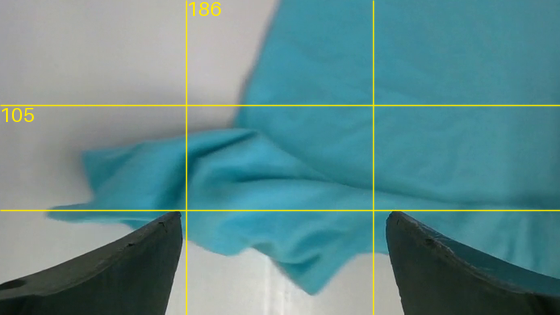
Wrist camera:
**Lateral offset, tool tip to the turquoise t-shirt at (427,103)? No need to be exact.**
6 in to the right or so.

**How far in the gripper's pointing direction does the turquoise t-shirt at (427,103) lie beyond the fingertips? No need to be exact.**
8 in in the pointing direction.

